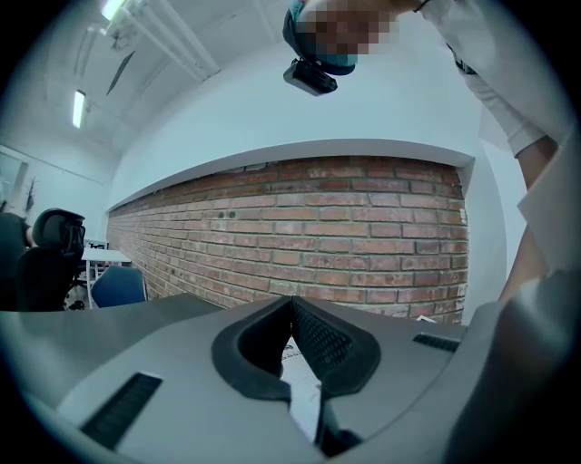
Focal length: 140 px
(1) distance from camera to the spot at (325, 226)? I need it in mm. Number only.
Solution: 525
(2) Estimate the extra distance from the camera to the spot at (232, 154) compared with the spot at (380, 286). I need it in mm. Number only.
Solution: 100
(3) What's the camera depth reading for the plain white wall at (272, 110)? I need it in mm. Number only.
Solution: 526
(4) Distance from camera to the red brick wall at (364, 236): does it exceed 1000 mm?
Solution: No
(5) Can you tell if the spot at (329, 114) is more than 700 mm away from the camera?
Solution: No
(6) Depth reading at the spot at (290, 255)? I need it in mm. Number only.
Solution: 540
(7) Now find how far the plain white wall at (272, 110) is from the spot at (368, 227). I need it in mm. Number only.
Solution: 679
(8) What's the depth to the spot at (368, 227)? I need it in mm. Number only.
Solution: 483
